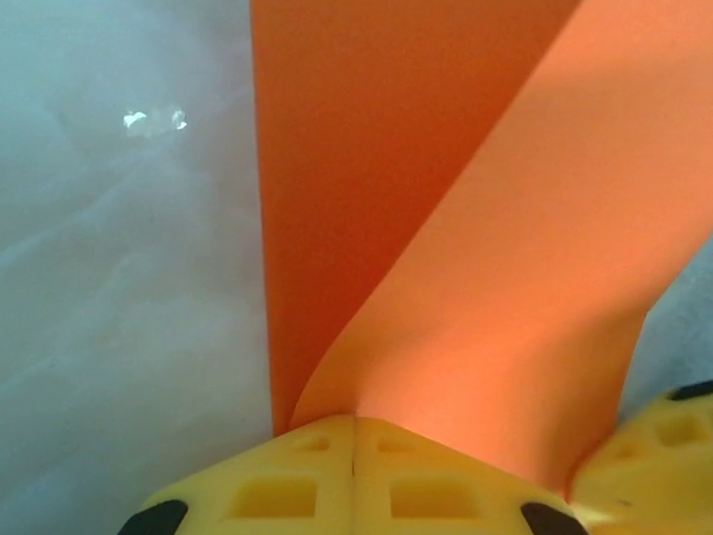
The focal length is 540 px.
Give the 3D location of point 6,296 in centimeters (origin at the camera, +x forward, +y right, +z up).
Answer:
(6.1, -4.0, -0.3)

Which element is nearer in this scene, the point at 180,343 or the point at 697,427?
the point at 180,343

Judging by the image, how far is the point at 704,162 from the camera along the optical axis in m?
0.132

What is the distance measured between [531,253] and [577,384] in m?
0.042

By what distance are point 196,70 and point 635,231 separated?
10.5 cm

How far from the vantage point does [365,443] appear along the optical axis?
3.17 inches

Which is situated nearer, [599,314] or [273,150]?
[273,150]

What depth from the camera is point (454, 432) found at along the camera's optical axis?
0.110 meters

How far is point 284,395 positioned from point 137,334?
26 millimetres

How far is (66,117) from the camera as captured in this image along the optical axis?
60mm

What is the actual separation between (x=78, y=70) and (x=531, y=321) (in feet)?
0.308

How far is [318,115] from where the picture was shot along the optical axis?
7.5 cm

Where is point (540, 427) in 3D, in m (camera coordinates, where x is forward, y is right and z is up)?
(0.127, 0.043, -0.037)

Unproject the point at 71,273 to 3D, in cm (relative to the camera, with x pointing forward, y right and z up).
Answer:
(6.4, -3.4, -0.1)

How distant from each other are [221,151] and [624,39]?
0.275ft

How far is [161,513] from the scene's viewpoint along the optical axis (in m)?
0.062

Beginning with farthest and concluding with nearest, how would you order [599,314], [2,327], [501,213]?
1. [599,314]
2. [501,213]
3. [2,327]

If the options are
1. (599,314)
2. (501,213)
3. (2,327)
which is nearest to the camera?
(2,327)

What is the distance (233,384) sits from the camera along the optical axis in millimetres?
81

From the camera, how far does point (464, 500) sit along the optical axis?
7.1cm

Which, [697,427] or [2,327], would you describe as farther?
[697,427]

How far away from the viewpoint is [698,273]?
15.3 centimetres

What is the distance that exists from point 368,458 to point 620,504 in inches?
3.07
